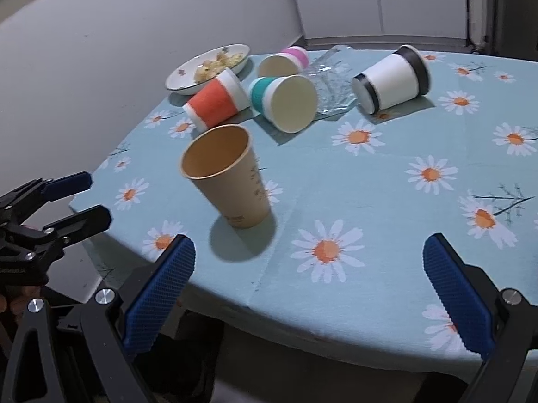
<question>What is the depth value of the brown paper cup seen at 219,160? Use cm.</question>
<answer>It's 27.8 centimetres away.</answer>
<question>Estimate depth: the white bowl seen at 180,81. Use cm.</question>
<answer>Maybe 60.5 centimetres.</answer>
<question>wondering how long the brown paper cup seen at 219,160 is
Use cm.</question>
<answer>10.2 centimetres end to end.</answer>
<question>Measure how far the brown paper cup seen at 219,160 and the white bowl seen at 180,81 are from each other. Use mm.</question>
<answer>They're about 430 millimetres apart.</answer>
